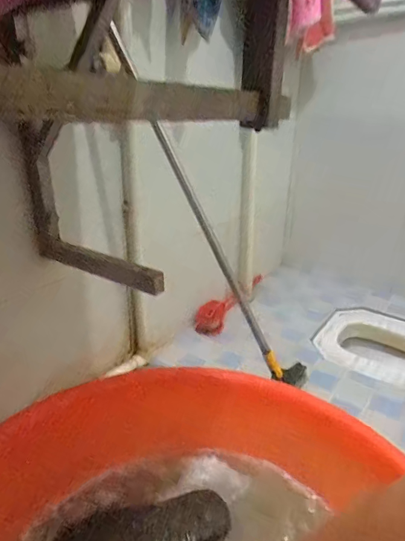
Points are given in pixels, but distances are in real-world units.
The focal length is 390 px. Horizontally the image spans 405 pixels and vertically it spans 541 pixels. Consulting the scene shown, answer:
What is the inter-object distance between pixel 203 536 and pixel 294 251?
112.9 centimetres

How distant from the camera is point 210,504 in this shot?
0.584 m

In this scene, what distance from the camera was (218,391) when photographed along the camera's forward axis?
0.681m

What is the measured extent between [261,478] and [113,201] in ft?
1.990

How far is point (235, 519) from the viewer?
57.2 cm

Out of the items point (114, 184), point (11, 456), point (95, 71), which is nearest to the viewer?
point (11, 456)

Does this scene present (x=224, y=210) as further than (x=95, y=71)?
Yes

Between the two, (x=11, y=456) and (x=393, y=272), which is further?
(x=393, y=272)

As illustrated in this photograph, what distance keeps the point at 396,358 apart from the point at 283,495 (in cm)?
73.3

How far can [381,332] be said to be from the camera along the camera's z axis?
124.1 cm

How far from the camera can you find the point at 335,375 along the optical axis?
0.998m

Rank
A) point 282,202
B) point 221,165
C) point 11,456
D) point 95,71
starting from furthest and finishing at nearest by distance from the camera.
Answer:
point 282,202 > point 221,165 > point 95,71 > point 11,456

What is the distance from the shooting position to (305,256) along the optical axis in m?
1.523

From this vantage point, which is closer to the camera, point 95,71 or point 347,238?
point 95,71

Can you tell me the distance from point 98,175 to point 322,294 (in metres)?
1.098

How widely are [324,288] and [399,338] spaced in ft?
1.318

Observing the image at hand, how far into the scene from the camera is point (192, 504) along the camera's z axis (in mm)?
573

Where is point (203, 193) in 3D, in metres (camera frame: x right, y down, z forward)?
(0.004, -0.258, 1.316)

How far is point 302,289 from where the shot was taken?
161.5 cm

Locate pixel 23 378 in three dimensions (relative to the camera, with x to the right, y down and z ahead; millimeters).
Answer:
(-372, 224, 810)

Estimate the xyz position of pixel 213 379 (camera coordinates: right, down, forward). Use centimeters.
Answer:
(1.9, 19.0, 68.1)

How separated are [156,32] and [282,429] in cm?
78.9

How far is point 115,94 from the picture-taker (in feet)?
2.391
